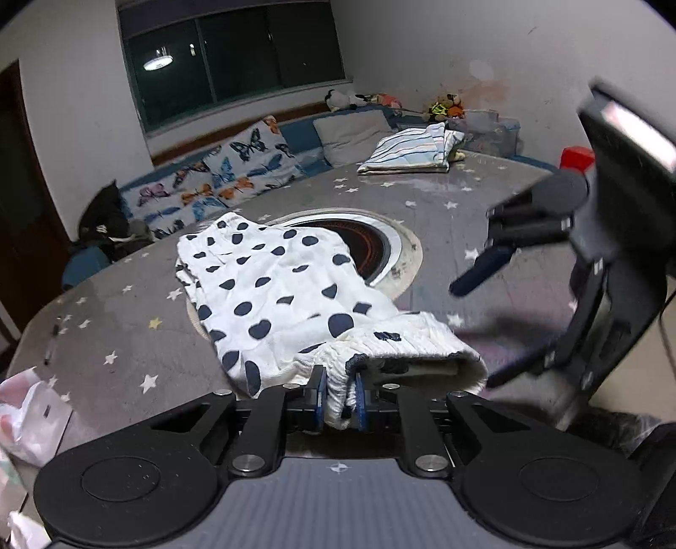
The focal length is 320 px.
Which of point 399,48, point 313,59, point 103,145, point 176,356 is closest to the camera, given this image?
point 176,356

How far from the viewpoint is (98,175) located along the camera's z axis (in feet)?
5.044

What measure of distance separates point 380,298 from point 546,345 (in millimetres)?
159

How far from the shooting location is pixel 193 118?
2.147 metres

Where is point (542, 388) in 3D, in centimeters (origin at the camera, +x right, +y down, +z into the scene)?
(15.1, 7.0, 19.3)

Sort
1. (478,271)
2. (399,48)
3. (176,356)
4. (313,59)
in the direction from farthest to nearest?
(313,59), (399,48), (176,356), (478,271)

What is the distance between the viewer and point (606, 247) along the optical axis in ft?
0.448

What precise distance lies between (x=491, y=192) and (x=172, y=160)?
226.5 cm

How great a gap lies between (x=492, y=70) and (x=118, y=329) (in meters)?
2.353

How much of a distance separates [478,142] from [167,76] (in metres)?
2.595

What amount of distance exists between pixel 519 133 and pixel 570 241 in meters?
2.093

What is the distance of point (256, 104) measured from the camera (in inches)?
93.17

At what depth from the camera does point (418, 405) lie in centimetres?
9.3

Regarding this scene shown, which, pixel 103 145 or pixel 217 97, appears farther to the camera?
pixel 217 97

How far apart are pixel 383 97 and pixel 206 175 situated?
1673mm

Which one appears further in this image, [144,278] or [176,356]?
[144,278]

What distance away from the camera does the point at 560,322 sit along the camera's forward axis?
0.237 meters

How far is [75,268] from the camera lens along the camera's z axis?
107.5cm

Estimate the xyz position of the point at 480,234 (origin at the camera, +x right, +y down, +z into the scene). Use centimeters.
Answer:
(18.4, -8.0, 38.0)

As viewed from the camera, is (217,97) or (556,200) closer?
(556,200)

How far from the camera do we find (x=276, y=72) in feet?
8.011

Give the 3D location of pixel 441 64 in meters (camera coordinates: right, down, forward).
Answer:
(0.768, -1.754, 1.817)

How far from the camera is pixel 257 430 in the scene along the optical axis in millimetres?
75
